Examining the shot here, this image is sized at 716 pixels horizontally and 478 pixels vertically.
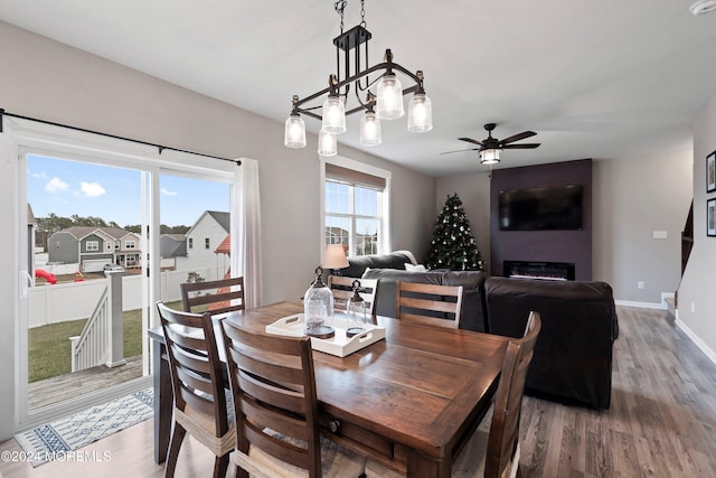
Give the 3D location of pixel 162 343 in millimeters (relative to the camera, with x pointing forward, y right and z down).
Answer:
(1748, -1035, 552)

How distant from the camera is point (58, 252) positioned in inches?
92.3

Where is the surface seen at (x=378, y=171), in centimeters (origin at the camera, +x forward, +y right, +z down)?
(558, 35, -114)

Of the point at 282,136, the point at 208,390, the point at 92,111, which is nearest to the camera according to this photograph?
the point at 208,390

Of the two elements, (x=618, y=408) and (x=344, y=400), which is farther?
(x=618, y=408)

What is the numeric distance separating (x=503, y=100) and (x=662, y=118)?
6.87ft

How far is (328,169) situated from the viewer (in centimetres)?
455

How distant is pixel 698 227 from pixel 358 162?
4158 millimetres

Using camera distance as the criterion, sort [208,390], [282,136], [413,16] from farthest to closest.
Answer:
1. [282,136]
2. [413,16]
3. [208,390]

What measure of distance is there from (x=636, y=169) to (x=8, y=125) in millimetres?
7802

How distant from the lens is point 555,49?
92.4 inches

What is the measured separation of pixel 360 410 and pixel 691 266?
4788mm

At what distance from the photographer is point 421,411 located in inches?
38.9

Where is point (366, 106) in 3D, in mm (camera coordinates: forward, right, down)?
(1680, 43, -672)

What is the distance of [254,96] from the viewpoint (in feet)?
10.3

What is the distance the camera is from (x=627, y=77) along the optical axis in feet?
9.09

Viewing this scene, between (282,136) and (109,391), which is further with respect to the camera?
(282,136)

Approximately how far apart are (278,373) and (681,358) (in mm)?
4174

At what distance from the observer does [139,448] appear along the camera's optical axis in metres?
2.02

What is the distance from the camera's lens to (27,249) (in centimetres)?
218

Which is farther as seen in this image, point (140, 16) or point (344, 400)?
point (140, 16)

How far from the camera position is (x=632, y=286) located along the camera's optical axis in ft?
18.6

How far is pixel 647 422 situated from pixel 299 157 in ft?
12.9
